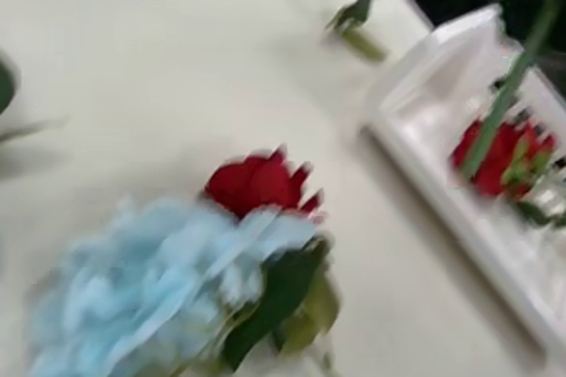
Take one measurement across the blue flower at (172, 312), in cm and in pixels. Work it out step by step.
Actual size ≈ 8.5 cm
Edges: (108, 228), (208, 358)
Apparent size = √((208 - 108)² + (358 - 228)²) = 164 px
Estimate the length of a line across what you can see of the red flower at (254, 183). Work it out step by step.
Actual size ≈ 6.5 cm
Edges: (206, 186), (305, 181)
Apparent size = √((305 - 206)² + (186 - 181)²) = 99 px
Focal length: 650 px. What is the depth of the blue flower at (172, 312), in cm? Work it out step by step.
Distance = focal length × actual size / apparent size = 650 × 8.5 / 164 = 33.7 cm
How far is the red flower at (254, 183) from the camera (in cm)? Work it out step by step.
Distance = focal length × actual size / apparent size = 650 × 6.5 / 99 = 42.7 cm
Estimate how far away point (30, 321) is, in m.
0.32
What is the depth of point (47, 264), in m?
0.35
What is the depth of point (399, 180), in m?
0.66
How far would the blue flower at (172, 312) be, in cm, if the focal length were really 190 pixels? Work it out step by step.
Distance = focal length × actual size / apparent size = 190 × 8.5 / 164 = 9.8 cm
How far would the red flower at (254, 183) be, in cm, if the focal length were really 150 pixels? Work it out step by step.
Distance = focal length × actual size / apparent size = 150 × 6.5 / 99 = 9.8 cm
